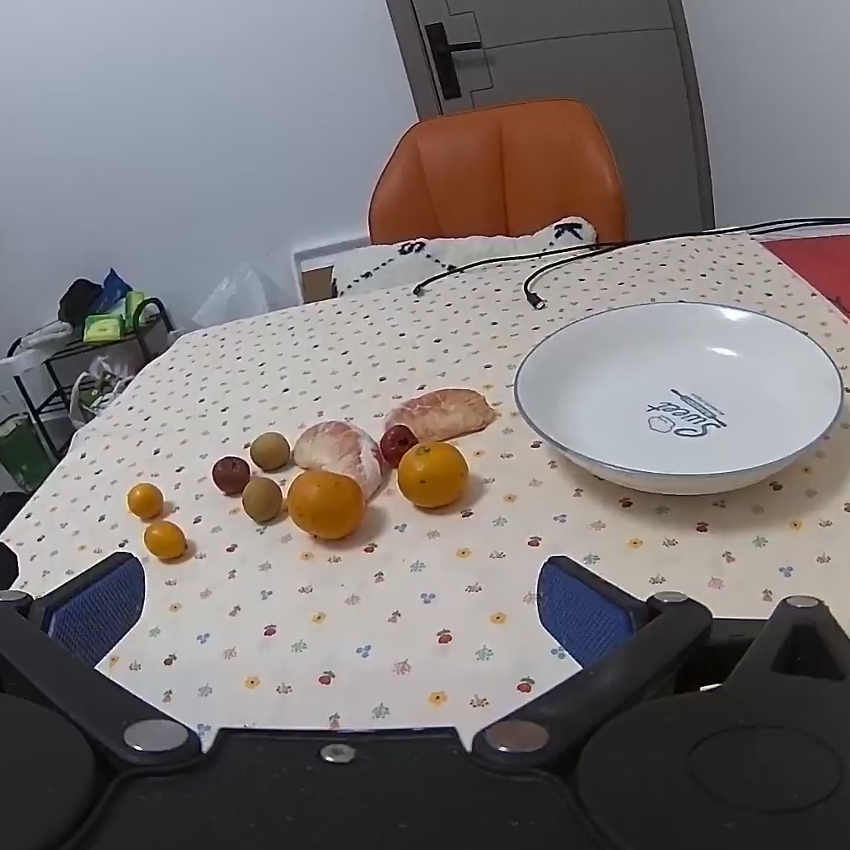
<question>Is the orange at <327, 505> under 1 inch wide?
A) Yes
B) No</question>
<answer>B)</answer>
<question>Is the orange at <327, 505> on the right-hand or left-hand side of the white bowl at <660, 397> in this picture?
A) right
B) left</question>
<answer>B)</answer>
